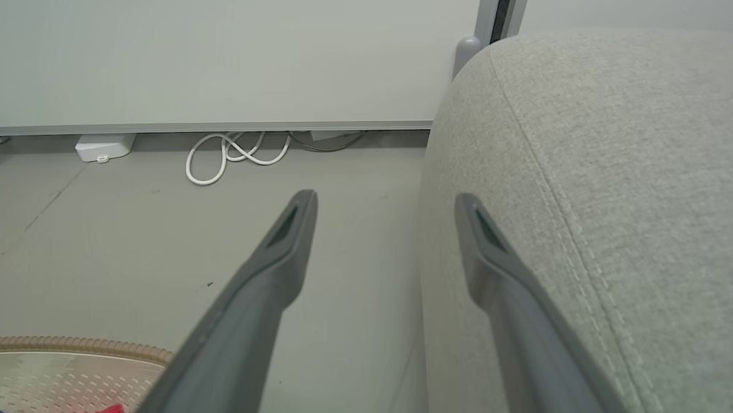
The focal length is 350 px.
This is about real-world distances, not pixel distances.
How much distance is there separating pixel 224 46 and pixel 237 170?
23.3cm

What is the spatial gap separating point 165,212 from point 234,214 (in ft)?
0.398

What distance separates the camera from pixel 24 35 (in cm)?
55.4

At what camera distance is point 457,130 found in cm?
27.1

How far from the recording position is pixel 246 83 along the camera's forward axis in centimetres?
61.7

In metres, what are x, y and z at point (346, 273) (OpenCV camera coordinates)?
(-0.029, 0.100, 0.533)

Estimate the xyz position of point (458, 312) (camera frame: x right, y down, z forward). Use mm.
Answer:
(55, 63, 208)

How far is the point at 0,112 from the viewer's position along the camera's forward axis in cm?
66.1

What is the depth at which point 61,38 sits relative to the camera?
22.01 inches

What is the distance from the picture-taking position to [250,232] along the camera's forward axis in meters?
0.592

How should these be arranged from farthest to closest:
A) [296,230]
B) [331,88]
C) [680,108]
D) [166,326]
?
[331,88] → [166,326] → [680,108] → [296,230]

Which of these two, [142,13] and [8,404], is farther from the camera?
[142,13]

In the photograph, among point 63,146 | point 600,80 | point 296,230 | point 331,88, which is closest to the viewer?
point 296,230

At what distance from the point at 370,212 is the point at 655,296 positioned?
0.511m

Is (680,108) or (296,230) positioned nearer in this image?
(296,230)

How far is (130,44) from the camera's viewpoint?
1.859ft

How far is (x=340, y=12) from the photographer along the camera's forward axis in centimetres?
52.5

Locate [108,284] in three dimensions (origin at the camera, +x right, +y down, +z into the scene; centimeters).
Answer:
(-37.7, 11.3, 53.1)

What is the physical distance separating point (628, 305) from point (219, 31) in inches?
24.71

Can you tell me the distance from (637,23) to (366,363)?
667 millimetres

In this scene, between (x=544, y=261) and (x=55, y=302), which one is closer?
(x=544, y=261)

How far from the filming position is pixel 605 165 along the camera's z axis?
0.156 meters

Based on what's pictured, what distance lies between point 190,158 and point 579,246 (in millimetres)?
743
